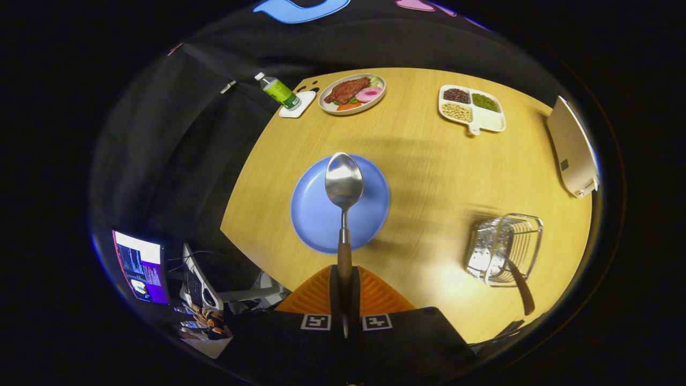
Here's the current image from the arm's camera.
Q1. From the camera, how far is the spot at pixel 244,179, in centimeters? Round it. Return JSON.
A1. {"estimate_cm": 53}

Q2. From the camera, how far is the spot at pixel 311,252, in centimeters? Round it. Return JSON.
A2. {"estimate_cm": 34}

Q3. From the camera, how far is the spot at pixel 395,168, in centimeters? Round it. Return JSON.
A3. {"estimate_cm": 32}

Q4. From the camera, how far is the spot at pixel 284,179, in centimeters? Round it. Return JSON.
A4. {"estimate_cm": 44}

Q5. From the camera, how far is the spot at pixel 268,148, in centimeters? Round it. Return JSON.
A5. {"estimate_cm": 52}

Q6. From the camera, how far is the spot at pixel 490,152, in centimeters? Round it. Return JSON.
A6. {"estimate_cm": 24}

